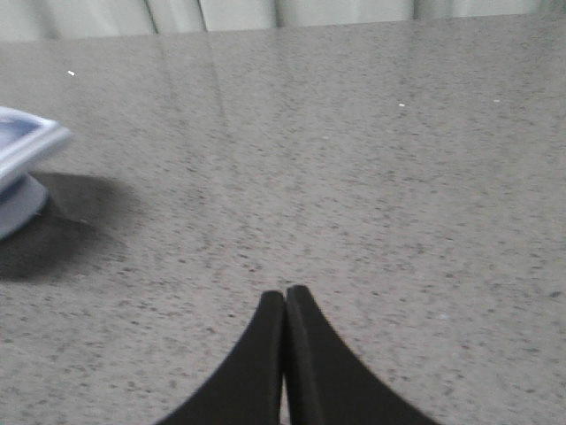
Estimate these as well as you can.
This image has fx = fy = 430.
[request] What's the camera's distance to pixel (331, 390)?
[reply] 69 mm
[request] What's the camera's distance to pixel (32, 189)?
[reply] 291 mm
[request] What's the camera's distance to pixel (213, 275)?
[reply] 241 mm
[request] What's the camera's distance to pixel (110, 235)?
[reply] 279 mm
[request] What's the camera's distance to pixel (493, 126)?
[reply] 321 mm
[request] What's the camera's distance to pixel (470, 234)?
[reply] 242 mm
